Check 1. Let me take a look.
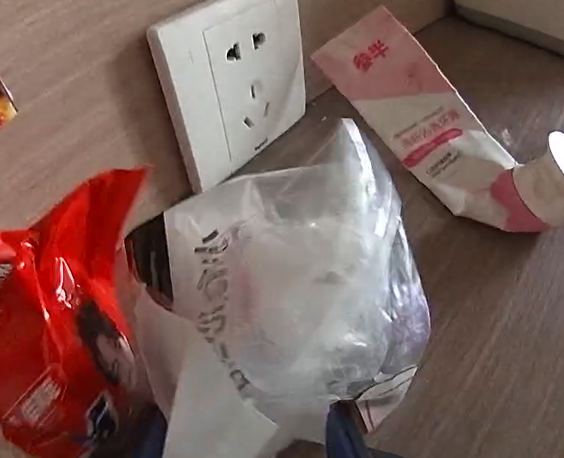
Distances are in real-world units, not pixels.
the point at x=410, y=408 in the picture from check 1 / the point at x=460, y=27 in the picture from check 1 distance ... 33.1 centimetres.
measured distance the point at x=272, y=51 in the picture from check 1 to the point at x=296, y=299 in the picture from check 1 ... 14.8 centimetres.
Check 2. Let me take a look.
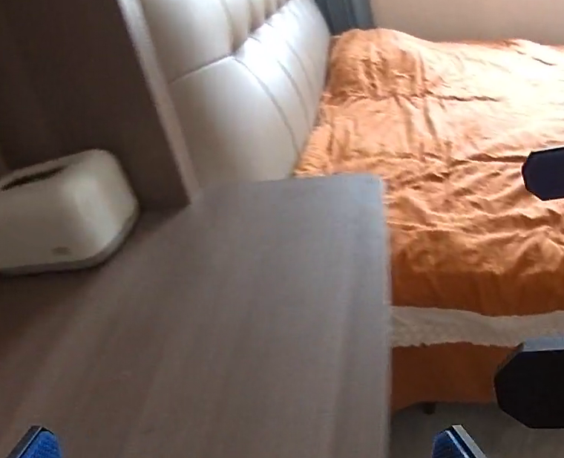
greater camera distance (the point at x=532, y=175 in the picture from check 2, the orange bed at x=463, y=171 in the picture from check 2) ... The orange bed at x=463, y=171 in the picture from check 2.
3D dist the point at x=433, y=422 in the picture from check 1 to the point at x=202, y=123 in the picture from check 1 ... 14.4 centimetres.
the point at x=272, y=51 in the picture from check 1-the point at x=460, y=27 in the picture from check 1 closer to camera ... The point at x=272, y=51 in the picture from check 1.
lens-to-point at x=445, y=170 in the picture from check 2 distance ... 97.5 centimetres.
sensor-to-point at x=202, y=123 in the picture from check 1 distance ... 18.8 centimetres.
